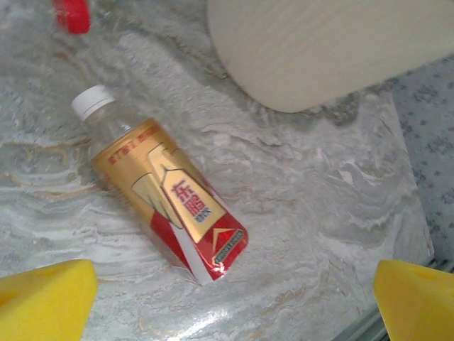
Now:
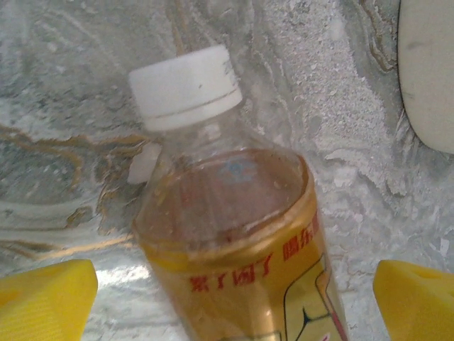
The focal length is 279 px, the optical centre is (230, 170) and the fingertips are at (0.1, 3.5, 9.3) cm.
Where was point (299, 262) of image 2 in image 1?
[148, 144]
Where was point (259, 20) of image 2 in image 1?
[132, 77]
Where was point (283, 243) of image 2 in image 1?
[136, 136]
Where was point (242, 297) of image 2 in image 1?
[128, 159]
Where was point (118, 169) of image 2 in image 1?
[83, 154]
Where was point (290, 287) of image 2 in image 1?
[148, 154]
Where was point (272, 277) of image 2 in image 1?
[137, 149]
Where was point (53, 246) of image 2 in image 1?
[61, 192]
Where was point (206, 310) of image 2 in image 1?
[119, 172]
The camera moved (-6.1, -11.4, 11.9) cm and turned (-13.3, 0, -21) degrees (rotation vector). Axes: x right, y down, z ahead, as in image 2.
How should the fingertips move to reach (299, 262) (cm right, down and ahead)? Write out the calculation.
Match in image 1: (148, 144)
Lens distortion: small
Corrected for the turn = (148, 144) rotated by (13.3, 0, 21) degrees = (171, 47)
Disparity in y = 47 − 262 = -215 px
Pixels from centre = 47 − 170 = -123 px
Depth = (focal length × move down − pixels from centre × move ahead) / disparity = (279 × (-11.4) − (-123) × 11.9) / (-215) = (-3180.6 − (-1463.7)) / (-215) = -1716.9 / (-215) = 8.0 cm
Right of the camera = (x − centre x) × depth / focal length = (299 − 230) × 8.0 / 279 = 2.0 cm
Down from the camera = (y − centre y) × depth / focal length = (262 − 170) × 8.0 / 279 = 2.6 cm
Offset = (right, down, depth) − fingertips = (2.0, 2.6, 8.0) − (0.1, 3.5, 9.3) = (1.9, -0.9, -1.3) cm
Between the fingers? maybe
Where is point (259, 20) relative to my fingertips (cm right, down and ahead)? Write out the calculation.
Match in image 1: (132, 77)
Lens distortion: small
Corrected for the turn = (132, 77) rotated by (13.3, 0, 21) degrees = (177, -36)
Disparity in x = 177 − 259 = -82 px
Pixels from centre = 177 − 230 = -53 px
Depth = (focal length × move right − pixels from centre × move ahead) / disparity = (279 × (-6.1) − (-53) × 11.9) / (-82) = (-1701.9 − (-630.7)) / (-82) = -1071.2 / (-82) = 13.1 cm
Right of the camera = (x − centre x) × depth / focal length = (259 − 230) × 13.1 / 279 = 1.4 cm
Down from the camera = (y − centre y) × depth / focal length = (20 − 170) × 13.1 / 279 = -7.0 cm
Offset = (right, down, depth) − fingertips = (1.4, -7.0, 13.1) − (0.1, 3.5, 9.3) = (1.3, -10.5, 3.8) cm
Between the fingers? no
